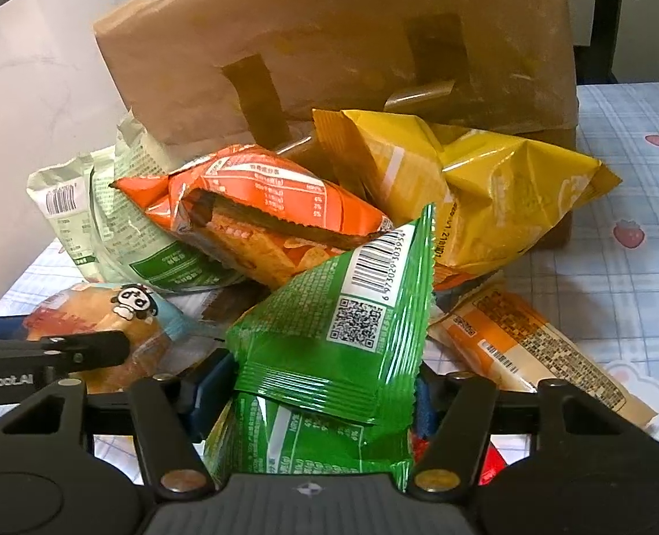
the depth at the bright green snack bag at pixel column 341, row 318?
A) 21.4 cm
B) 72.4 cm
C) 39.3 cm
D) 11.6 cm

D)

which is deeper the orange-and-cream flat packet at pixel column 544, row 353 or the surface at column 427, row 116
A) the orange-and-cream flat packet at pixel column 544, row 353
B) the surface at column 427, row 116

B)

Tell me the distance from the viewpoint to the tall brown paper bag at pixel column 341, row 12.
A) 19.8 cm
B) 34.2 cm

A)

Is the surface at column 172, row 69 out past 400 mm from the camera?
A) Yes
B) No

B)

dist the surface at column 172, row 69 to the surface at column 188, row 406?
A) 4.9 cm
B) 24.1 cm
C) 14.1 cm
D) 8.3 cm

B)

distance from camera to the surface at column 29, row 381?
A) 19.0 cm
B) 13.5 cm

B)

